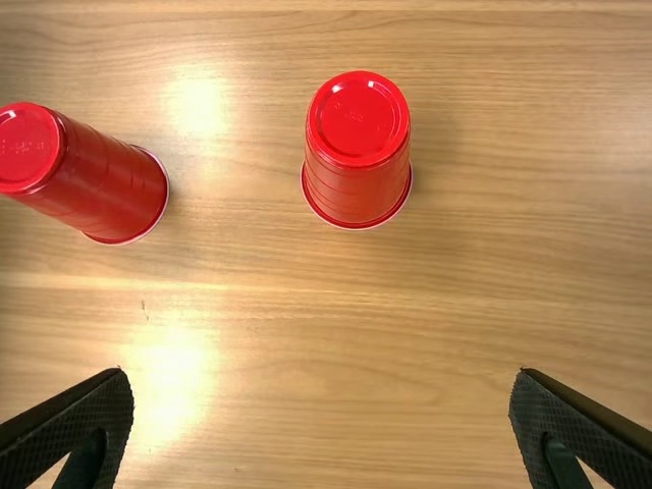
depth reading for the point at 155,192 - 346 millimeters
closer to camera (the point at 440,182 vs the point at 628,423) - the point at 628,423
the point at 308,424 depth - 325 millimeters
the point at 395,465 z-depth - 316 millimeters
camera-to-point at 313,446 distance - 323 millimeters
